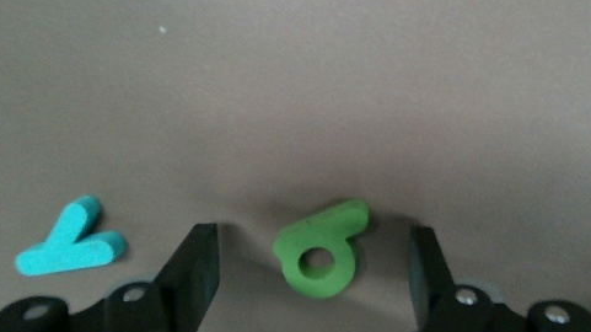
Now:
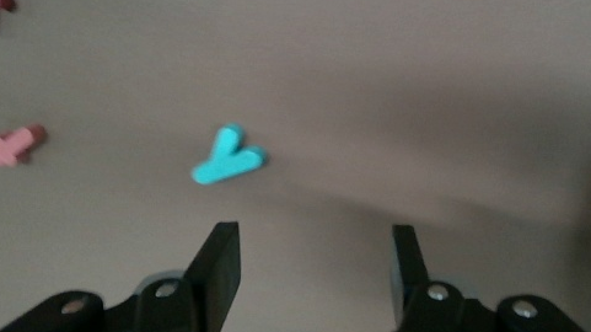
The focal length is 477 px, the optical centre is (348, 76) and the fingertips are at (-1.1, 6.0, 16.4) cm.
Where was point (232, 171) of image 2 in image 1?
[71, 264]
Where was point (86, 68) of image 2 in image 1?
out of view
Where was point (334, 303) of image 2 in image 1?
out of view
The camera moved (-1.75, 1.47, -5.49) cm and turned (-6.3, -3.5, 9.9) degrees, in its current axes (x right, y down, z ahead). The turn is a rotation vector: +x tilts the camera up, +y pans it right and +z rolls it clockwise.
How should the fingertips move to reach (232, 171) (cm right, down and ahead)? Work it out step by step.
Same point in image 1: (71, 264)
Lens distortion: small
With the camera's turn undone = (71, 264) rotated by (6.3, 3.5, -9.9) degrees = (148, 240)
Shift in x = 148 - 232 = -84 px
Pixels from centre = 148 - 348 = -200 px
Depth = (focal length * move right - pixels from centre * move ahead) / shift = (477 * (-1.75) - (-200) * (-5.49)) / (-84) = (-834.75 - 1098) / (-84) = -1932.75 / (-84) = 23.0 cm
Right of the camera = (x - centre x) * depth / focal length = (232 - 348) * 23.0 / 477 = -5.6 cm
Down from the camera = (y - centre y) * depth / focal length = (171 - 76) * 23.0 / 477 = 4.6 cm
Offset = (right, down, depth) - fingertips = (-5.6, 4.6, 23.0) - (-1.1, 6.0, 16.4) = (-4.5, -1.4, 6.6) cm
Between the fingers? no
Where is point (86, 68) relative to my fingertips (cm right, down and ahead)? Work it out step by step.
Same point in image 1: out of view, so can't triangulate
Estimated depth ≈ 23.5 cm
Right of the camera = (x - centre x) * depth / focal length = (86 - 348) * 23.5 / 477 = -12.9 cm
Down from the camera = (y - centre y) * depth / focal length = (68 - 76) * 23.5 / 477 = -0.4 cm
Offset = (right, down, depth) - fingertips = (-12.9, -0.4, 23.5) - (-1.1, 6.0, 16.4) = (-11.8, -6.4, 7.1) cm
Between the fingers? no
